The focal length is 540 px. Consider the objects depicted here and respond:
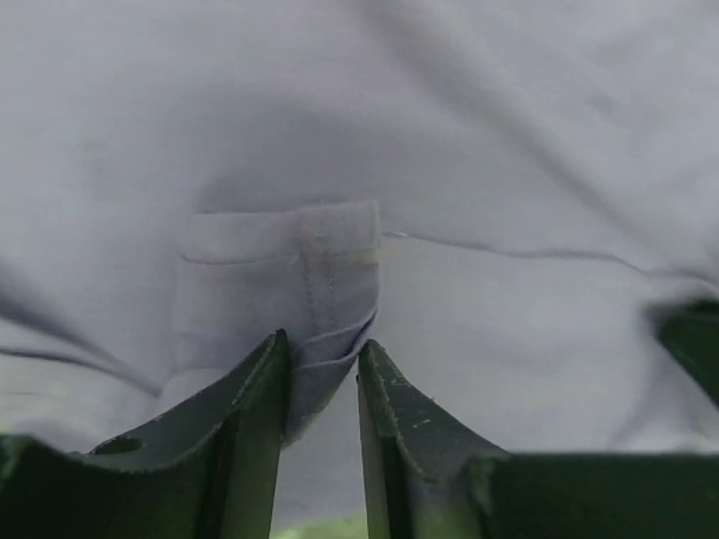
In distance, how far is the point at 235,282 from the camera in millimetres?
179

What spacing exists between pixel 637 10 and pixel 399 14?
0.103 metres

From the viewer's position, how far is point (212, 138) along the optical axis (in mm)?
169

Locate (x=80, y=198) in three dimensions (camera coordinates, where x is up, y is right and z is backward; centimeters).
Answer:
(2.1, -8.4, -15.9)

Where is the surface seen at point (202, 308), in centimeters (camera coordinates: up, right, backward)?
(-1.3, -5.2, -17.8)

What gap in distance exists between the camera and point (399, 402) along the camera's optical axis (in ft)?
0.320

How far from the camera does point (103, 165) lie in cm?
15.9

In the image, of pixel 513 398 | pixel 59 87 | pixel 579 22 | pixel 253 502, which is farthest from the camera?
pixel 513 398

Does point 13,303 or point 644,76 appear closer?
point 13,303

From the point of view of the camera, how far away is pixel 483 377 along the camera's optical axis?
23.1 centimetres

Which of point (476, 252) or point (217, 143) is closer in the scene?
point (217, 143)

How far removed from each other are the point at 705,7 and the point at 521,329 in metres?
0.153

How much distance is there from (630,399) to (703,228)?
8.9 centimetres

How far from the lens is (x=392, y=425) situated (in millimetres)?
87

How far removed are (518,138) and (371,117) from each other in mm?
62

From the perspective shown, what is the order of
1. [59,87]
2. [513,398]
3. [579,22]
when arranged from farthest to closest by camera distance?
[513,398], [579,22], [59,87]

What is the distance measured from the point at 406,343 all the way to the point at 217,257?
0.267ft

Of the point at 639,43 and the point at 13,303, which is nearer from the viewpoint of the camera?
the point at 13,303

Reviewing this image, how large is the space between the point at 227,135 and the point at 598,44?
0.488 ft

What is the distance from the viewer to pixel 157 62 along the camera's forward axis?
15.8 cm

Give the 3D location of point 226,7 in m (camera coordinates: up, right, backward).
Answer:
(0.079, -0.040, -0.162)

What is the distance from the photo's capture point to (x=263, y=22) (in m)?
0.167

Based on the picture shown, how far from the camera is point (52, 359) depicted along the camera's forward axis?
6.54 inches
